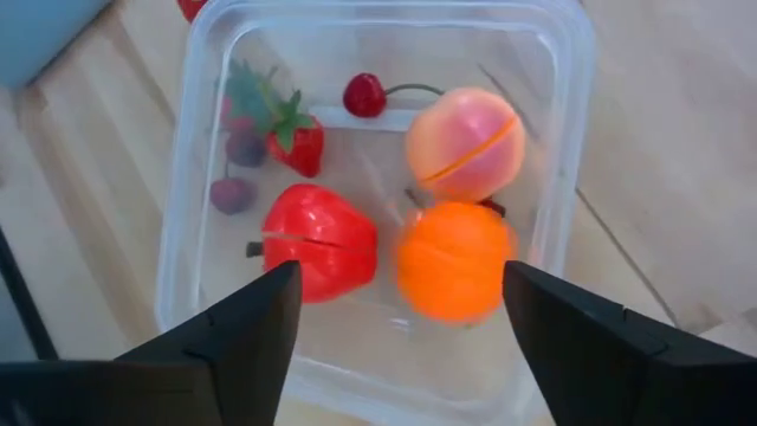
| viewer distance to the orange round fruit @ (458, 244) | 165mm |
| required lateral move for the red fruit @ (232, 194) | Left |
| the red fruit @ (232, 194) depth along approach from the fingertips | 128mm |
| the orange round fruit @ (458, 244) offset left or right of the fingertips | Right: 24mm |
